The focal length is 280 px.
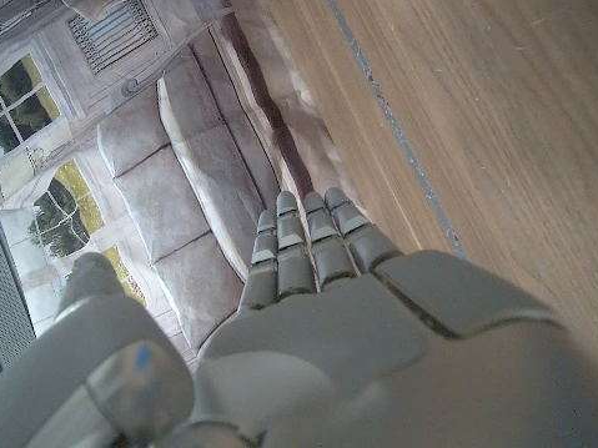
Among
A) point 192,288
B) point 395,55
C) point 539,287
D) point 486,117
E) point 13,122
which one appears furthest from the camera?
point 13,122

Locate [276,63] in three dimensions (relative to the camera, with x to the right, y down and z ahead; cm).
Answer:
(-5.3, -32.5, 61.6)

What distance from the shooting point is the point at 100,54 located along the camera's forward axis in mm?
637

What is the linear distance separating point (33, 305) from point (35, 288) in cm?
3.5

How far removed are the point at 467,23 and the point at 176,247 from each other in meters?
0.53

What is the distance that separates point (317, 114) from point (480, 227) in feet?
1.40

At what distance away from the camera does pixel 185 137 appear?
1.805 feet

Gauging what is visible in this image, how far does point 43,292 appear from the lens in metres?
0.59

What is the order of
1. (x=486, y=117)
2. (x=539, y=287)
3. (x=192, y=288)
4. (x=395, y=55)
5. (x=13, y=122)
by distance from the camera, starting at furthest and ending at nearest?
(x=13, y=122) → (x=192, y=288) → (x=395, y=55) → (x=539, y=287) → (x=486, y=117)

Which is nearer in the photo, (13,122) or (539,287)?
(539,287)

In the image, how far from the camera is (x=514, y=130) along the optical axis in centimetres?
20.9

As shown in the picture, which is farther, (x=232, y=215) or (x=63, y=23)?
(x=63, y=23)

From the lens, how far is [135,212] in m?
0.55

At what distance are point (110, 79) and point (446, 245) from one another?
0.78 meters

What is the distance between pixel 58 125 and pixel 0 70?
0.20 meters

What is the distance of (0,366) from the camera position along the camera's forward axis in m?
1.02

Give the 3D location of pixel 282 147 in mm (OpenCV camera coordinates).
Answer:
(-37, -147, 589)

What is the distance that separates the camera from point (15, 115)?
0.62 meters

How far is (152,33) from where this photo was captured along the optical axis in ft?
2.13

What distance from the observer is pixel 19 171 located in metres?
0.62

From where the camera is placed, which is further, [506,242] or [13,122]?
[13,122]

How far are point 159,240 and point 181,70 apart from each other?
0.33 m

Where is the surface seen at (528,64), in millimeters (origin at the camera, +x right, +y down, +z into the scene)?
(131, -85, 181)
